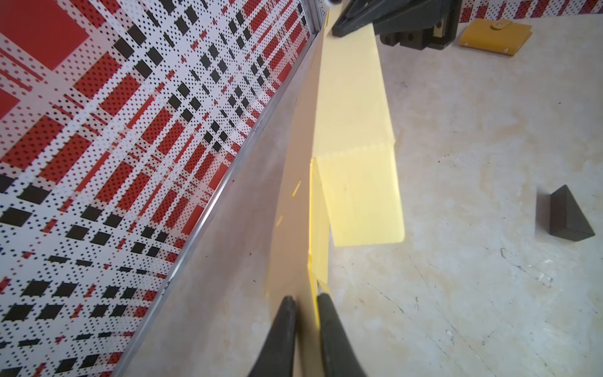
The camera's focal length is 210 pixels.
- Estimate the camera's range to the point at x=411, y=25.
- 16.8 centimeters.
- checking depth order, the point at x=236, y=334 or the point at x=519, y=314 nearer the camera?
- The point at x=519, y=314.
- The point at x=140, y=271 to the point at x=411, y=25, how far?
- 56.9 centimeters.
